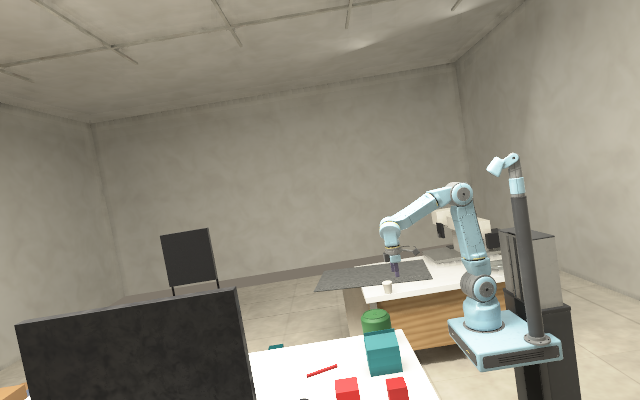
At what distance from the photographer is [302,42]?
168.25 inches

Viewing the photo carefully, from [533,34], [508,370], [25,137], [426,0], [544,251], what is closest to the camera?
[544,251]

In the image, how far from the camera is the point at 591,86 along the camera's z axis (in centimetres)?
336.5

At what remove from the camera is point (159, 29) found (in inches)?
133.17

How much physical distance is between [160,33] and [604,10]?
13.450ft

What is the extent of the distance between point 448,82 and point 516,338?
229.66 inches

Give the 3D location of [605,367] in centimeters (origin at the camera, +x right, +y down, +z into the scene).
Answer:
(194.3, 114.0, 238.6)

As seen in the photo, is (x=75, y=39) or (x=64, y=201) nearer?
(x=75, y=39)

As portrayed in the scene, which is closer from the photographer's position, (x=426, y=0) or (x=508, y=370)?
(x=508, y=370)

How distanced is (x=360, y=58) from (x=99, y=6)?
134.90 inches

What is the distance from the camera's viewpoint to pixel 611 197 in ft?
10.97

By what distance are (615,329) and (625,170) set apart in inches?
54.83

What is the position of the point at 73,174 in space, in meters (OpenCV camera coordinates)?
(-4.042, -0.418, 5.750)

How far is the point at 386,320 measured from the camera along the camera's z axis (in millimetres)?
1586

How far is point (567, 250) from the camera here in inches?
161.29

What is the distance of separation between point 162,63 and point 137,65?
27.9 centimetres

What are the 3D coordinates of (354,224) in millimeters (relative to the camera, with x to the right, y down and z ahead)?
(638, 453, 6487)

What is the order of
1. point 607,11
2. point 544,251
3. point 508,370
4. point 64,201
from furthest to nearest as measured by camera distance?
1. point 64,201
2. point 607,11
3. point 508,370
4. point 544,251

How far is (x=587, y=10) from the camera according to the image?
10.722 feet

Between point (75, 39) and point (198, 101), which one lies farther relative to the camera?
point (198, 101)

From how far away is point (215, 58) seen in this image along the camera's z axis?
4325 mm

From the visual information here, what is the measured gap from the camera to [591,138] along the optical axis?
136.59 inches

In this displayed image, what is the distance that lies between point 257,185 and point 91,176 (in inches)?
114.22
